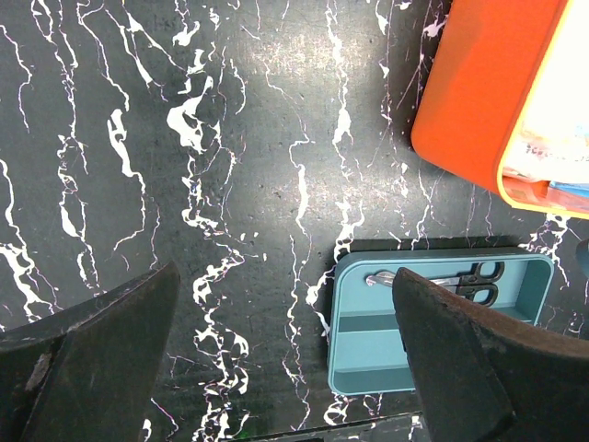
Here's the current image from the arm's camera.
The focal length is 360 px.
**Question:** The scissors — depth (millimetres)? Just the number.
**Answer:** 364

**Question:** left/right distance from the fingertips to the scissors
In millimetres, please. Just the number. Use signs: + is right.
**Answer:** 190

